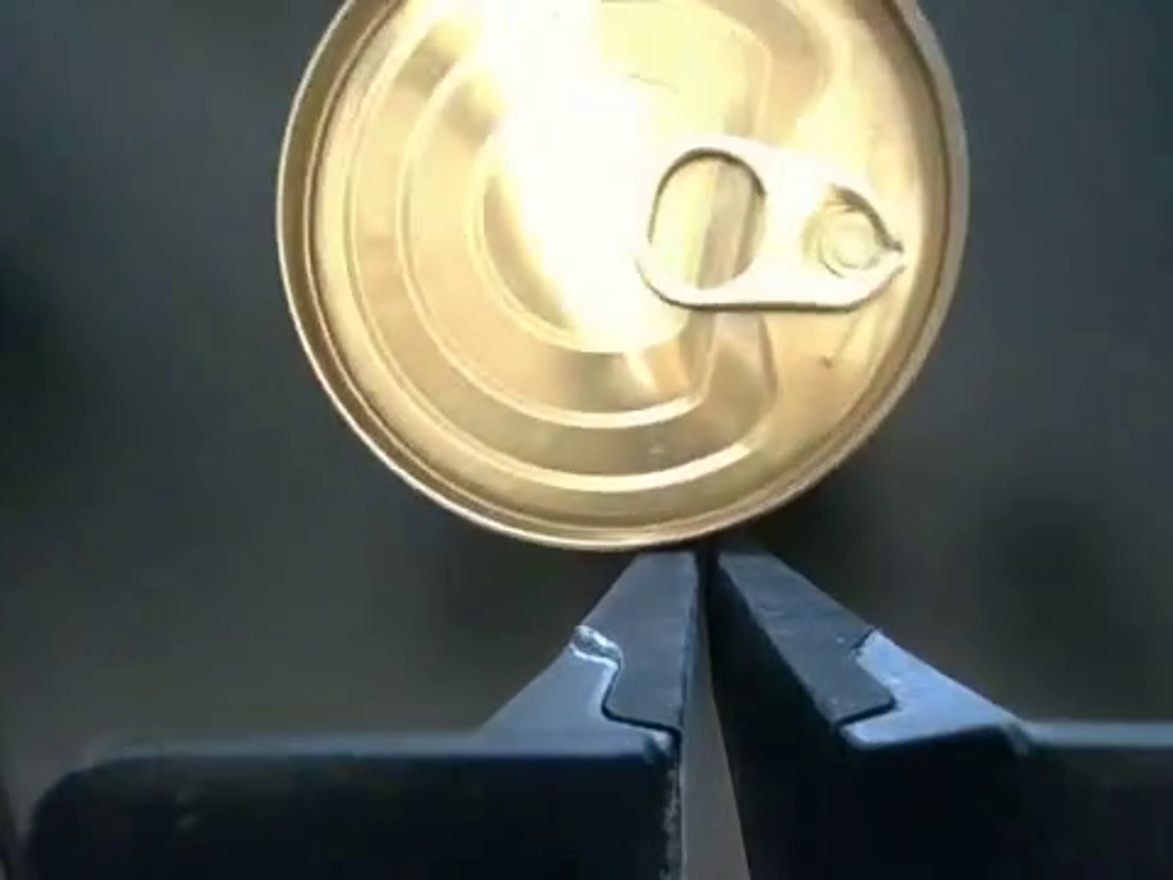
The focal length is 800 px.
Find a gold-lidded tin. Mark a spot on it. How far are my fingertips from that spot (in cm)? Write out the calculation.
Where the fingertips would meet: pixel (716, 572), depth ≈ 10.9 cm
Gold-lidded tin: pixel (609, 411), depth ≈ 8.9 cm
Forward = object depth - fingertip depth = 8.9 - 10.9 = -2.0 cm
Right of the fingertips ≈ -1.4 cm
Down from the fingertips ≈ -2.1 cm
Straight-line distance = √(forward² + right² + down²) = √((-2.0)² + (-1.4)² + (-2.1)²) = 3.2 cm
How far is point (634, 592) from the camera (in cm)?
8.3
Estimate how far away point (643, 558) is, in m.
0.09
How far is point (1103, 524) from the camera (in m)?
0.13
